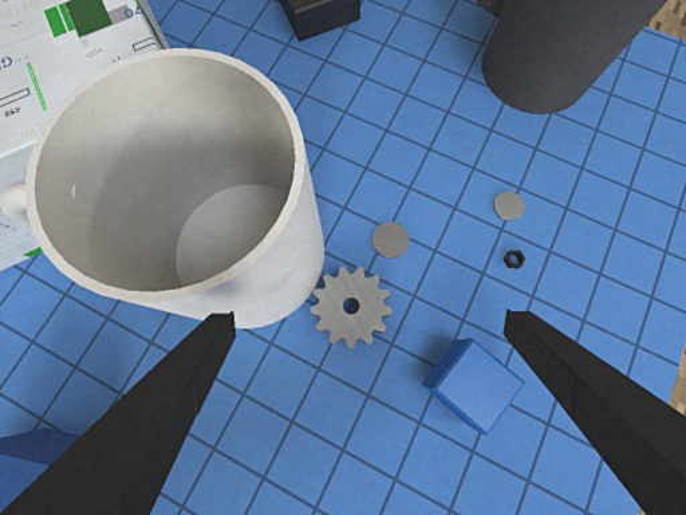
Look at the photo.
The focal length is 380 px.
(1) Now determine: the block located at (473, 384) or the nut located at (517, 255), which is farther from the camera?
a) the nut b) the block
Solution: a)
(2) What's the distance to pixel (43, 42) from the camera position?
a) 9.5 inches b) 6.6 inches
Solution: b)
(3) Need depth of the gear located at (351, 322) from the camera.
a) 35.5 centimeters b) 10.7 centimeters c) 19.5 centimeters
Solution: c)
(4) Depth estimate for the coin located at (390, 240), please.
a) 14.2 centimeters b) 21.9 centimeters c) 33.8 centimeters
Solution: b)
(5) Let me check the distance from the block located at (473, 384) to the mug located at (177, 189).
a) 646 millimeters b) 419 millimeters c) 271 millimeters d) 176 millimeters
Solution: d)
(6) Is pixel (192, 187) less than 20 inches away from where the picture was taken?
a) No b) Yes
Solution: b)
